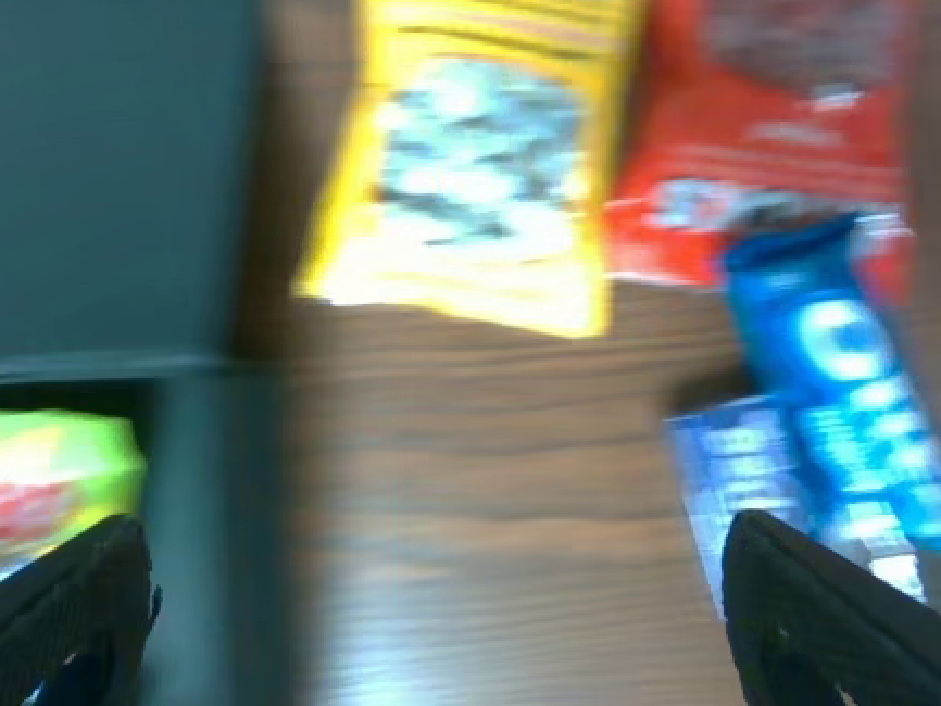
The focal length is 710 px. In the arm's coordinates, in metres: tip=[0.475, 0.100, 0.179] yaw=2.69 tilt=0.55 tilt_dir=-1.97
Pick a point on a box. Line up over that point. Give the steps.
Box: at (1, 142)
Where the gripper would land: (442, 454)
Offset right in the picture ≈ -0.160 m
Offset up in the picture ≈ 0.112 m
Picture right, in the arm's axes = (cos(yaw), sin(yaw)) = (cos(2.69), sin(2.69)) = (-0.900, 0.436)
Picture up, in the arm's axes = (-sin(yaw), cos(yaw)) = (-0.436, -0.900)
Move = offset right × picture right + offset up × picture up = -0.160 × (-0.900, 0.436) + 0.112 × (-0.436, -0.900) = (0.095, -0.171) m
Goal = tip + move = (0.475, 0.100) + (0.095, -0.171) = (0.570, -0.071) m
Length of the move = √(0.095² + (-0.171)²) = 0.196 m
Lined up before moving (within 0.02 m)? 0.196 ≥ 0.02, so no
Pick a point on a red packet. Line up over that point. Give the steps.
Red packet: at (781, 77)
Where the gripper would land: (442, 454)
Offset right in the picture ≈ 0.126 m
Offset up in the picture ≈ 0.142 m
Picture right, in the arm's axes = (cos(yaw), sin(yaw)) = (cos(2.69), sin(2.69)) = (-0.900, 0.436)
Picture up, in the arm's axes = (-sin(yaw), cos(yaw)) = (-0.436, -0.900)
Move = offset right × picture right + offset up × picture up = 0.126 × (-0.900, 0.436) + 0.142 × (-0.436, -0.900) = (-0.175, -0.073) m
Goal = tip + move = (0.475, 0.100) + (-0.175, -0.073) = (0.300, 0.027) m
Length of the move = √((-0.175)² + (-0.073)²) = 0.190 m
Lined up before moving (within 0.02 m)? 0.190 ≥ 0.02, so no
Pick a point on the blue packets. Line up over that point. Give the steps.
Blue packets: at (846, 402)
Where the gripper would land: (442, 454)
Offset right in the picture ≈ 0.142 m
Offset up in the picture ≈ 0.022 m
Picture right, in the arm's axes = (cos(yaw), sin(yaw)) = (cos(2.69), sin(2.69)) = (-0.900, 0.436)
Picture up, in the arm's axes = (-sin(yaw), cos(yaw)) = (-0.436, -0.900)
Move = offset right × picture right + offset up × picture up = 0.142 × (-0.900, 0.436) + 0.022 × (-0.436, -0.900) = (-0.137, 0.042) m
Goal = tip + move = (0.475, 0.100) + (-0.137, 0.042) = (0.338, 0.142) m
Length of the move = √((-0.137)² + 0.042²) = 0.143 m
Lined up before moving (within 0.02 m)? 0.143 ≥ 0.02, so no
